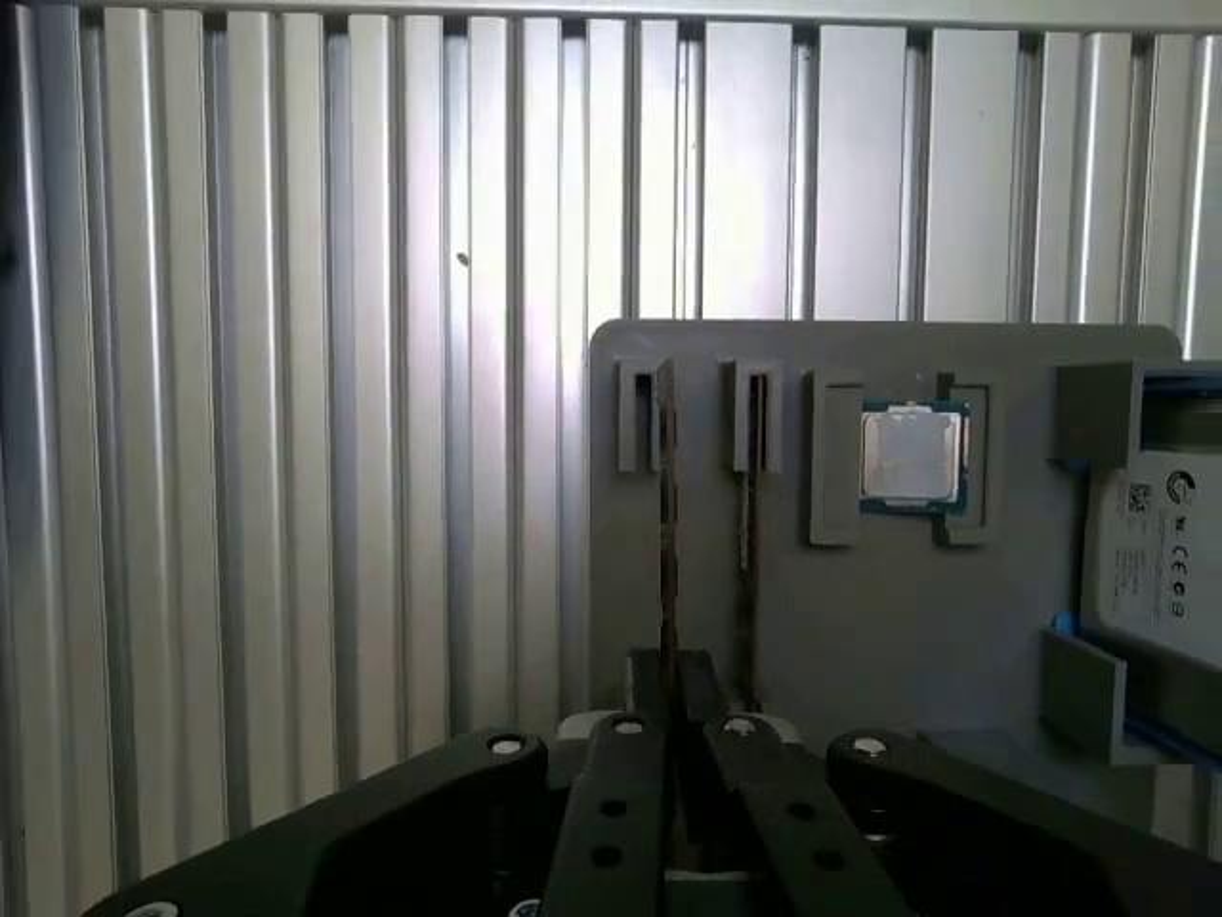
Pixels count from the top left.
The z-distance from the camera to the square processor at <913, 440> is 24.7 cm.
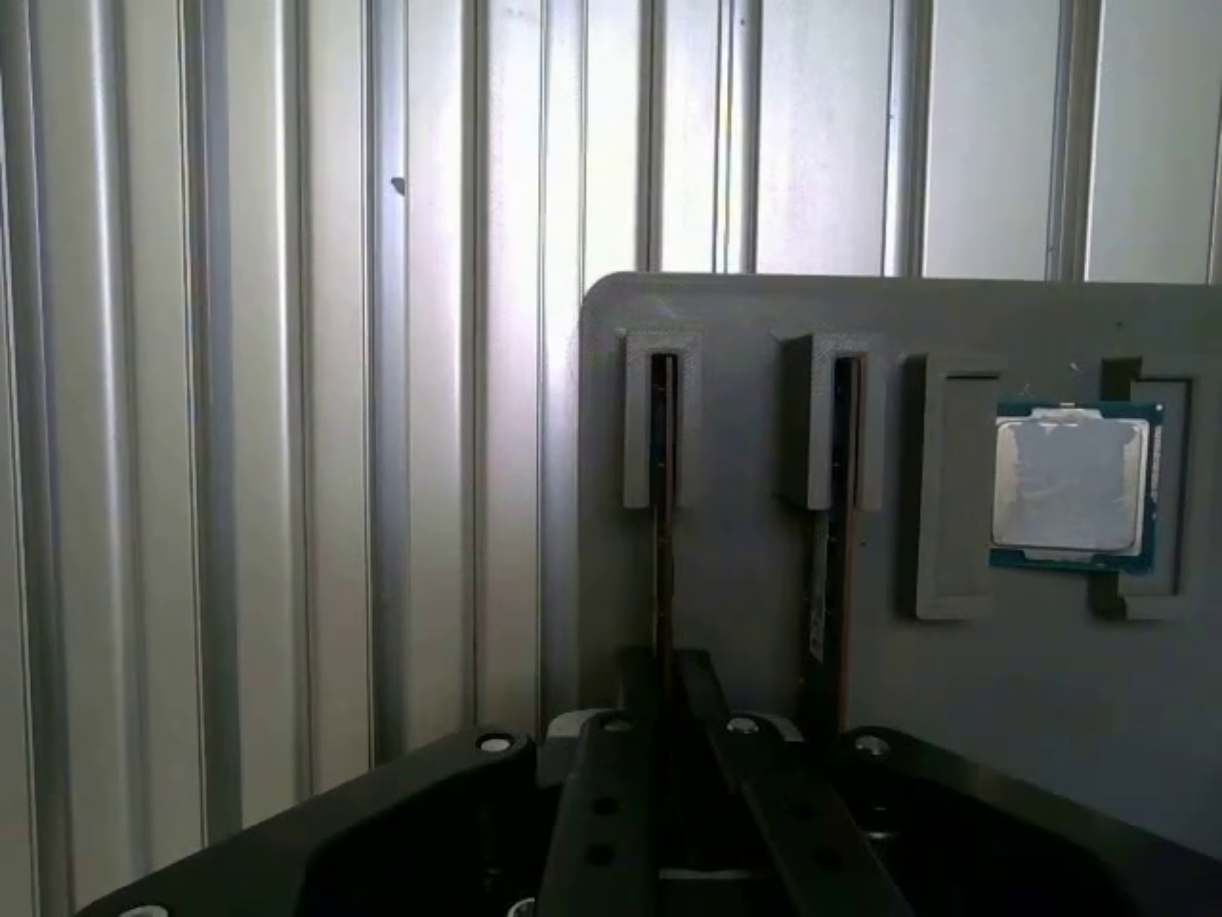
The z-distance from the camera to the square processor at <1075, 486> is 16.2 cm.
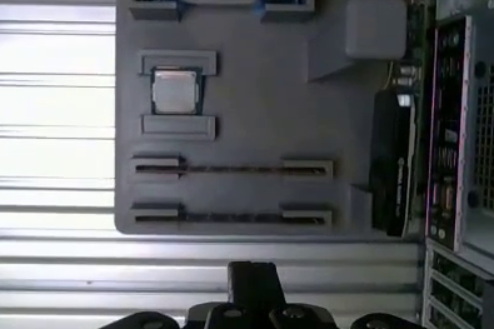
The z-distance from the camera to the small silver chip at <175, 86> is 35.6 cm.
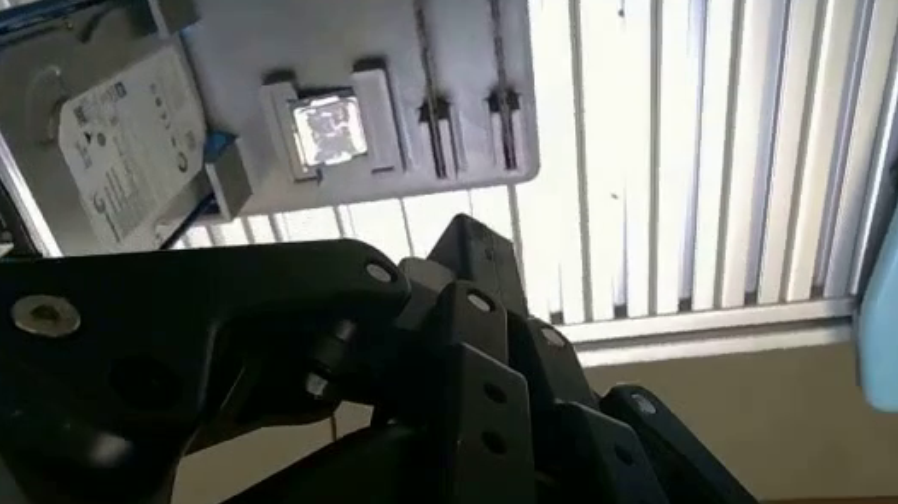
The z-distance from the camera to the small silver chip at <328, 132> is 34.8 cm.
